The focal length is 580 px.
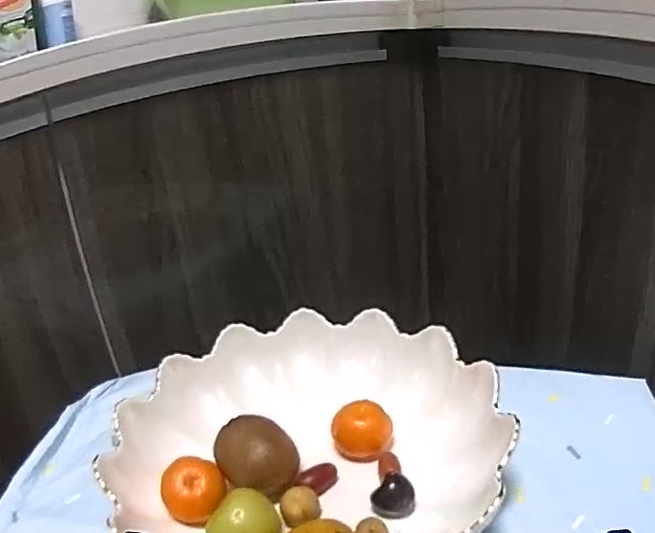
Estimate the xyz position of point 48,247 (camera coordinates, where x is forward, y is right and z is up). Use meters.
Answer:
(0.570, -0.297, 0.031)

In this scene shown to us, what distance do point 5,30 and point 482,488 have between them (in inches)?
38.40

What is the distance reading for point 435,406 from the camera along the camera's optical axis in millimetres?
427

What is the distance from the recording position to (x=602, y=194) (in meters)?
0.500

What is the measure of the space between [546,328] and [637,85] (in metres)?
0.296

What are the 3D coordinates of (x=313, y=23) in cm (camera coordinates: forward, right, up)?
(60.8, -1.9, 27.3)

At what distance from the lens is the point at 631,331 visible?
1.645 ft

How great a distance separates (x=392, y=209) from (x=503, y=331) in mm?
215

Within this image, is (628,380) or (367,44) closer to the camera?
(628,380)

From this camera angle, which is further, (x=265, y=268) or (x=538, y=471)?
(x=265, y=268)

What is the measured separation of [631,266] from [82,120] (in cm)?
55.3

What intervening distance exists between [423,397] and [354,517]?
0.115m

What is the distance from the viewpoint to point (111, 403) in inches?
20.23

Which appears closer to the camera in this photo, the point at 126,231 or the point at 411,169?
the point at 126,231

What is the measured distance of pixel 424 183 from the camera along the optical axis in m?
0.767

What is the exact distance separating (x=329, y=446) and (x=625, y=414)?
246 millimetres

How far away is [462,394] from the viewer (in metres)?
0.408

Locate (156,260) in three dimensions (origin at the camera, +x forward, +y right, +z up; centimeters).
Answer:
(63.4, -19.1, 1.1)

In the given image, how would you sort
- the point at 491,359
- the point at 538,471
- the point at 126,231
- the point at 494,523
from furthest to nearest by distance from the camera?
1. the point at 491,359
2. the point at 126,231
3. the point at 538,471
4. the point at 494,523

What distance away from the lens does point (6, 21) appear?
810 mm

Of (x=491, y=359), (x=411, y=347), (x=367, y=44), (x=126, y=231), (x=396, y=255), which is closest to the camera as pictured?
(x=411, y=347)

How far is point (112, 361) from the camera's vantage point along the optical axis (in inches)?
25.29

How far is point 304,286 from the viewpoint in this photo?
2.409 feet
